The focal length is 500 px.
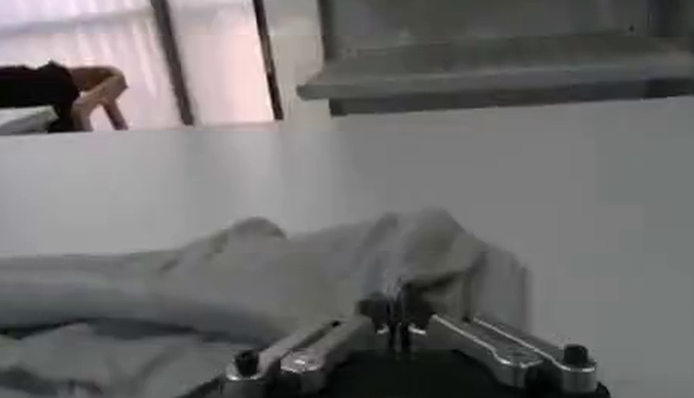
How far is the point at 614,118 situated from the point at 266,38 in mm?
777

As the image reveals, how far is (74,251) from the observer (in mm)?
388

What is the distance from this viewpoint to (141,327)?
0.952ft

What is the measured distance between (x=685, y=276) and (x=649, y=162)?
17.7 centimetres

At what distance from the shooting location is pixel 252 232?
1.201ft

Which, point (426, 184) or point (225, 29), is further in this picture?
point (225, 29)

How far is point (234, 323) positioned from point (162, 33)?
1892mm

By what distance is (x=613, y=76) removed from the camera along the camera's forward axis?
3.385ft

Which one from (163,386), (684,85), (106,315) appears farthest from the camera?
(684,85)

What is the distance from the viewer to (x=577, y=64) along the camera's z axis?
107.8cm

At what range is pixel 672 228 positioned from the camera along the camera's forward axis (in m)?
0.302

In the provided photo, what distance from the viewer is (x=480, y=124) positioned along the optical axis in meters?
0.553

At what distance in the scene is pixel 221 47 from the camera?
74.66 inches

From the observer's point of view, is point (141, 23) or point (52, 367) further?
point (141, 23)

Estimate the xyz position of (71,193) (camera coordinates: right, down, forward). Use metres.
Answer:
(-0.273, -0.005, 0.515)

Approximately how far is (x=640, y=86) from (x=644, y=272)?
50.23 inches

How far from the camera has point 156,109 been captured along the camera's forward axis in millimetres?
2082

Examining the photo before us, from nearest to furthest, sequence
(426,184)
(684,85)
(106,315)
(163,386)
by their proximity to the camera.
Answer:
(163,386)
(106,315)
(426,184)
(684,85)

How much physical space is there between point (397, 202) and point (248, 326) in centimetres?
16.6

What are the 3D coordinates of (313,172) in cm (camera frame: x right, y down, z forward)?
(-3.2, -2.5, 48.2)

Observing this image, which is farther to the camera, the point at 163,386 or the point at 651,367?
the point at 163,386

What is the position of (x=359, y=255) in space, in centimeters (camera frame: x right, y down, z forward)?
(0.9, 3.6, 31.8)

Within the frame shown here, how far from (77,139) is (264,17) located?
1.652 ft
